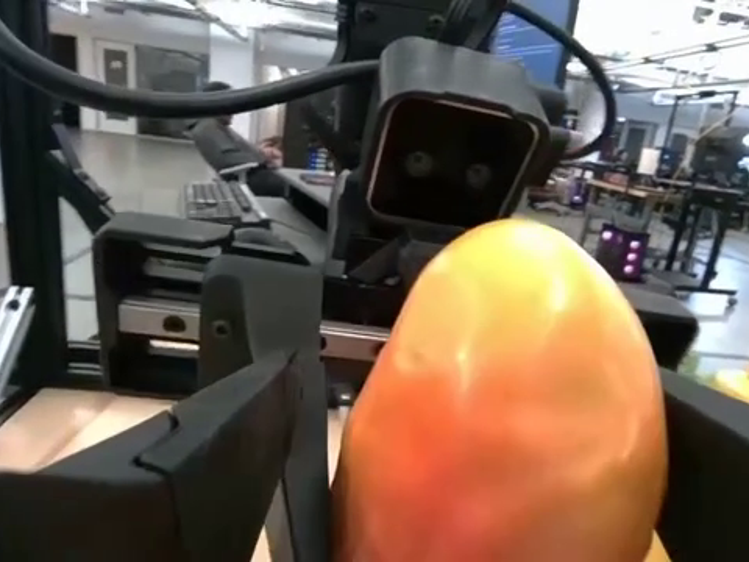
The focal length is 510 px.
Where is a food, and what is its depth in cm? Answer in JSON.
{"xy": [501, 469], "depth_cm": 6.9}
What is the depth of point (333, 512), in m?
0.09
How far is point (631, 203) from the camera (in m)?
5.16
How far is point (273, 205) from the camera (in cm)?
122.6
